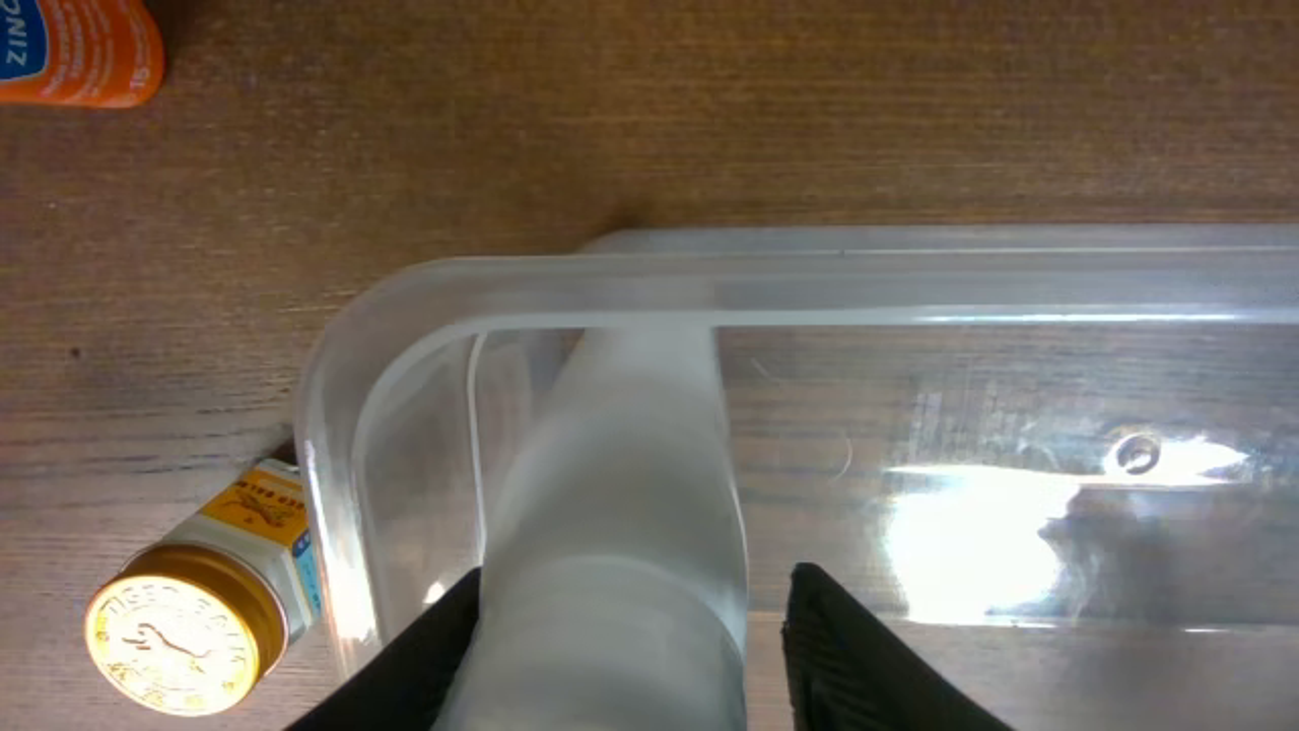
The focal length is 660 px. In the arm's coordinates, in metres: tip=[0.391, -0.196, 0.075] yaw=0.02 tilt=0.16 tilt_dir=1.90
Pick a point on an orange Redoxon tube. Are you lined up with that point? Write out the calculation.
Orange Redoxon tube: pixel (78, 43)
Going straight down, the gripper lands at: (664, 402)
Gap right in the image: about -0.116 m
Gap up in the image: about 0.082 m
Image right, in the arm's axes = (cos(yaw), sin(yaw)) = (cos(0.02), sin(0.02)) = (1.000, 0.020)
Image up, in the arm's axes = (-sin(yaw), cos(yaw)) = (-0.020, 1.000)
Move = gap right * image right + gap up * image up = -0.116 * (1.000, 0.020) + 0.082 * (-0.020, 1.000) = (-0.118, 0.080) m
Target = tip + move = (0.391, -0.196) + (-0.118, 0.080) = (0.273, -0.116) m
Length of the move = sqrt((-0.118)^2 + 0.080^2) = 0.143 m
Lined up (within 0.02 m)? 0.143 >= 0.02, so no
